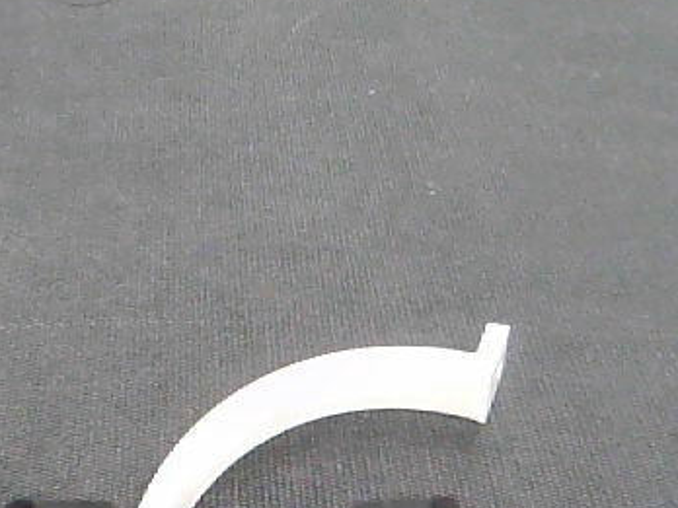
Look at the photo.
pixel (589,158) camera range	0.43 metres
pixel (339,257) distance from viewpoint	0.38 metres
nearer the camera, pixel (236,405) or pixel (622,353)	pixel (236,405)
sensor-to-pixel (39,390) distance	0.33 metres
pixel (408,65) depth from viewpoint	0.48 metres
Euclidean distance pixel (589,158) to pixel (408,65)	0.10 metres
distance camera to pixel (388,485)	0.31 metres
